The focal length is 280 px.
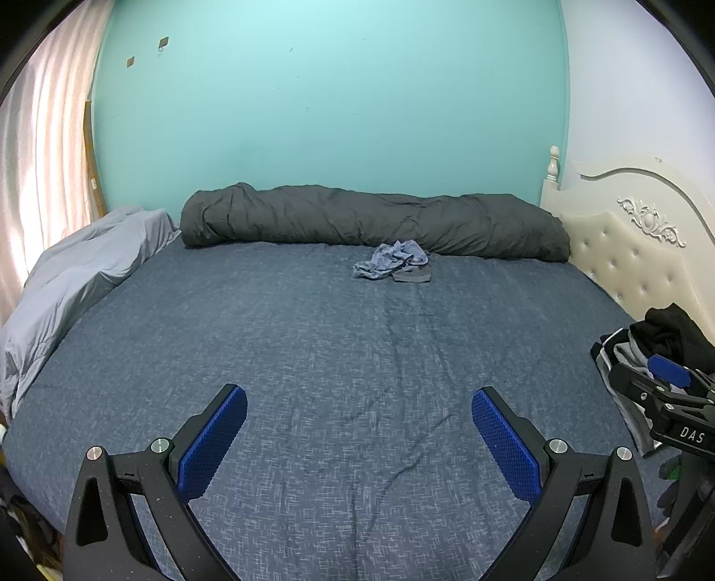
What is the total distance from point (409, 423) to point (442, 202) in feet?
3.11

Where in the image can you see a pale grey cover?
(85, 277)

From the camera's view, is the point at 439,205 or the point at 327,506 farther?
the point at 439,205

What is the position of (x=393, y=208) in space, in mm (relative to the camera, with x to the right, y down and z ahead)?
(155, -376, 1066)

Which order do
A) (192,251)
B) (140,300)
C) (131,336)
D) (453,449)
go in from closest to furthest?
(453,449)
(131,336)
(140,300)
(192,251)

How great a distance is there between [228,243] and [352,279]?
23.03 inches

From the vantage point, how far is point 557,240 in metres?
0.92

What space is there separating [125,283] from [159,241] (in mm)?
368

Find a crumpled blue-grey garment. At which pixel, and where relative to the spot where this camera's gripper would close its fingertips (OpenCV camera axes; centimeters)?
(391, 264), offset (12.2, -15.7, 77.3)

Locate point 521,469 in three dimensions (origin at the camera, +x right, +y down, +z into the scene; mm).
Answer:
(54, 54, 63)

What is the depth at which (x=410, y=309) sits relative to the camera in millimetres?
751

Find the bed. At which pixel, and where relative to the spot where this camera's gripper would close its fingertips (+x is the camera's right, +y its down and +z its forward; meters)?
[313,358], offset (-0.089, 0.088, 0.444)

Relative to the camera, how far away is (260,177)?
1189mm

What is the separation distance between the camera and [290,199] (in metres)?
1.04

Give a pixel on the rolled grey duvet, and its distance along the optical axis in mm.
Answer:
(376, 219), 1033 mm

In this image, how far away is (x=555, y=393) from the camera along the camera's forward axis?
1.569 feet

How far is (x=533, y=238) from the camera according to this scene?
944mm

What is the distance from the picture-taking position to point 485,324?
69.6 cm

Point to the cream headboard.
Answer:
(635, 250)

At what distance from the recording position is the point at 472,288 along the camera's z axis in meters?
0.85

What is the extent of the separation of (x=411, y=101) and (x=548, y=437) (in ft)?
4.34

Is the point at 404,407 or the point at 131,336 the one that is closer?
the point at 404,407
